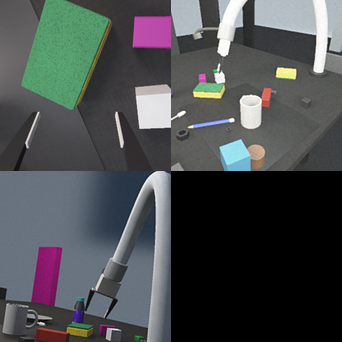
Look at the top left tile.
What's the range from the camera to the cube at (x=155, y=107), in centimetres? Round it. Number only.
17
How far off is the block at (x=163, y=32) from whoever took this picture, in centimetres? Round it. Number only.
16
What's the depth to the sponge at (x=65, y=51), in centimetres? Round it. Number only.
19
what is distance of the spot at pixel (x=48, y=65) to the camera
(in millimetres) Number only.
200
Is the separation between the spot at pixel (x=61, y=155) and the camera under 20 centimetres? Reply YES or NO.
NO.
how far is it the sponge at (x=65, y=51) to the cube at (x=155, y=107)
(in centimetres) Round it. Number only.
11
